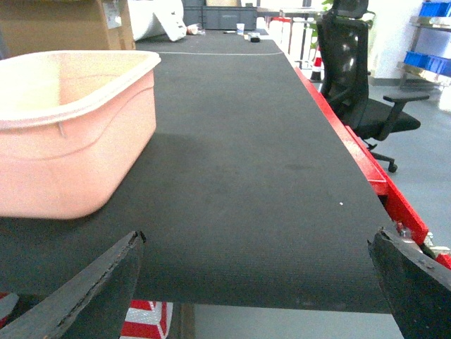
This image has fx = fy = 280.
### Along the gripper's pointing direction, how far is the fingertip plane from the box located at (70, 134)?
6.9 in

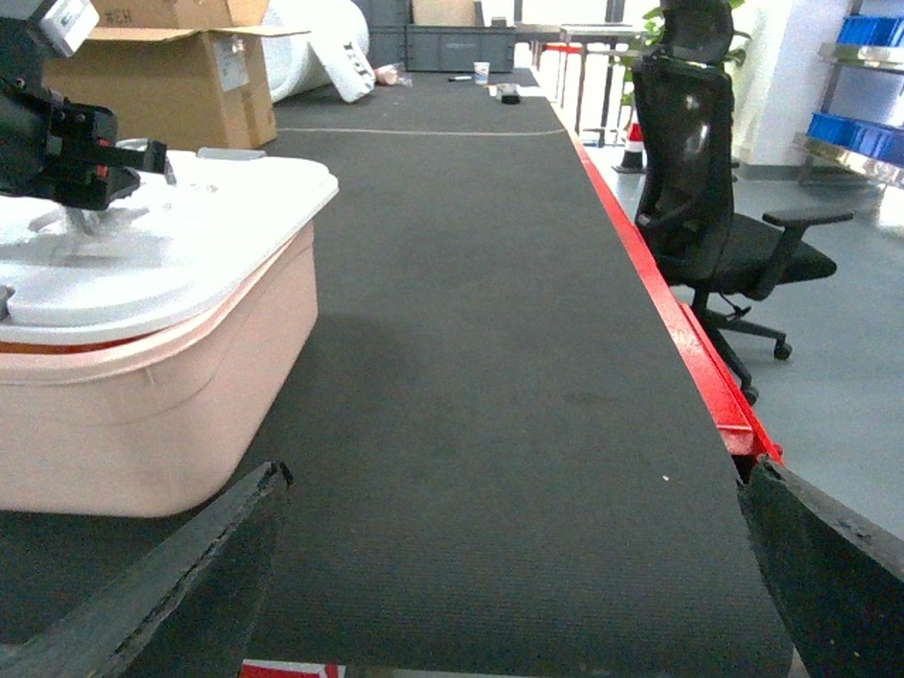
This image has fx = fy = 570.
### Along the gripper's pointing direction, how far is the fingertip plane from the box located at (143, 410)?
6.4 in

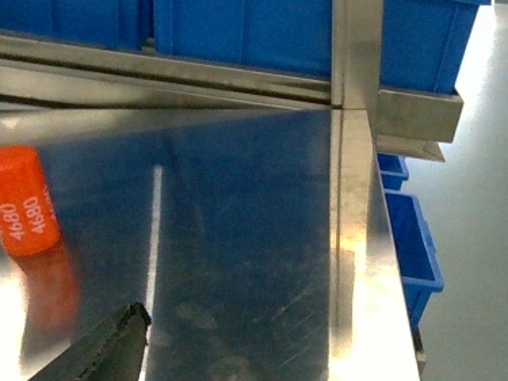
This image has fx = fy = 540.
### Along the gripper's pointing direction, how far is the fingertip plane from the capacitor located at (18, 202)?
11.6 in

